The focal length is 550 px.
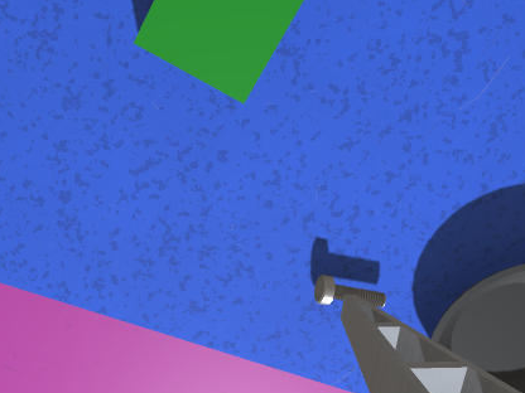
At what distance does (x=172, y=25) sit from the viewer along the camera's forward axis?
0.517 feet

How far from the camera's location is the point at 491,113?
21.5 cm

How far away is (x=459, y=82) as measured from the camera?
0.21 m

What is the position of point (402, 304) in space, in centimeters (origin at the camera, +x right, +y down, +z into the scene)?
(5.5, 4.4, 23.6)

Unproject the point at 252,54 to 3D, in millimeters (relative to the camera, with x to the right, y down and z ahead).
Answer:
(-4, -41, 164)

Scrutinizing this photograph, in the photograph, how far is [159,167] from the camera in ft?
0.66

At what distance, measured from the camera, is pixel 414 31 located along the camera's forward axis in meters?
0.20

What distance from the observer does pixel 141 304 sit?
0.715 feet

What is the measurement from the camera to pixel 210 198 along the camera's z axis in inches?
8.20

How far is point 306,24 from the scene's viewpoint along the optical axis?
19.4 centimetres
